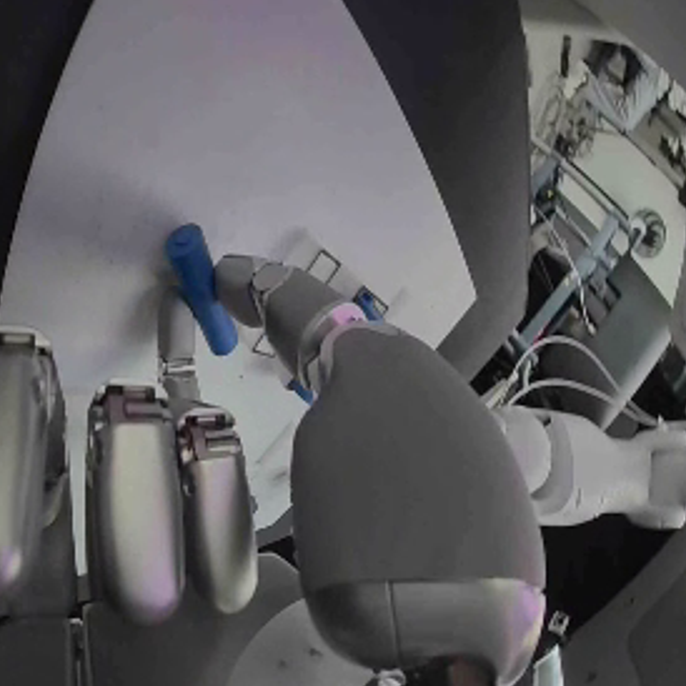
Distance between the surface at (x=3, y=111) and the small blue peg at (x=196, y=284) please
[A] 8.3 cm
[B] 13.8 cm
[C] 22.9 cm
[A] 8.3 cm
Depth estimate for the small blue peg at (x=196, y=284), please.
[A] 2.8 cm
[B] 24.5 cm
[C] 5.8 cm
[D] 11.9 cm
[D] 11.9 cm
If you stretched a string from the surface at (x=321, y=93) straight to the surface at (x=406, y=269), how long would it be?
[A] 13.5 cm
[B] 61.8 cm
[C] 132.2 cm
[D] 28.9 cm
[A] 13.5 cm
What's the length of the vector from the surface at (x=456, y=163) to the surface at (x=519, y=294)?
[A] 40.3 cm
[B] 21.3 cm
[A] 40.3 cm
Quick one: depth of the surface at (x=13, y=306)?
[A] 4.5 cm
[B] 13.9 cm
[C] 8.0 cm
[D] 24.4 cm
[C] 8.0 cm
